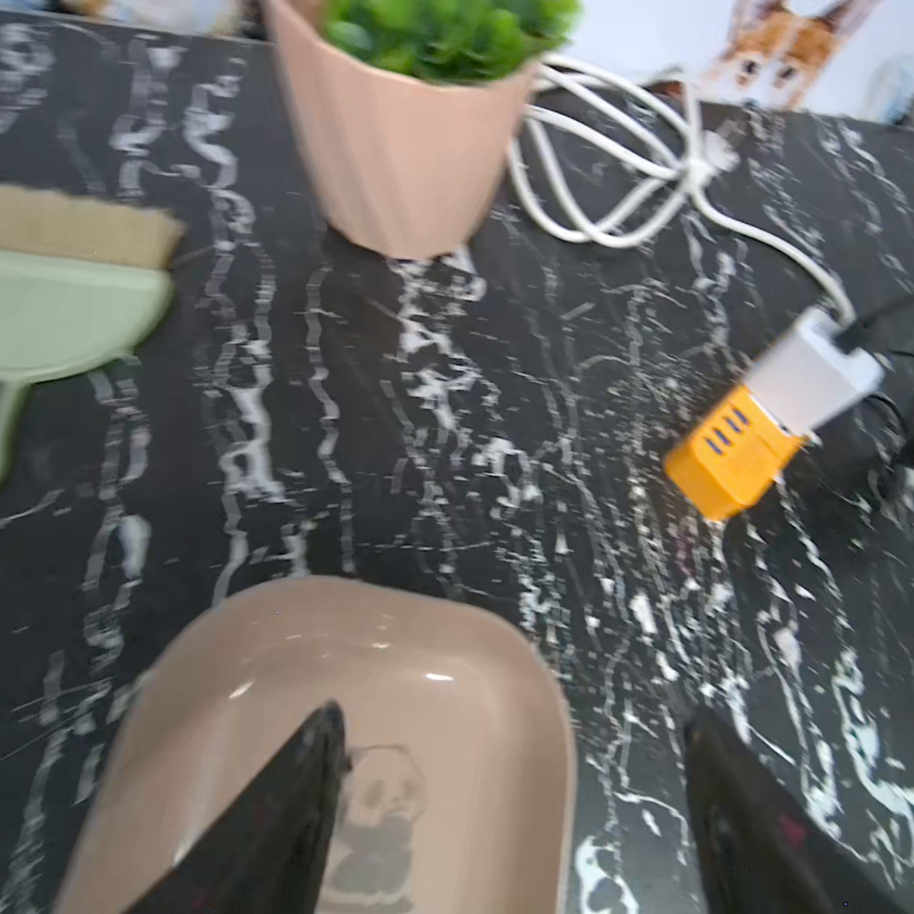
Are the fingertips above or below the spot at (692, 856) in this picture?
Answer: above
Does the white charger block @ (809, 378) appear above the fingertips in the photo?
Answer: yes
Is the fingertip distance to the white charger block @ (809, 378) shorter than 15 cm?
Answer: no
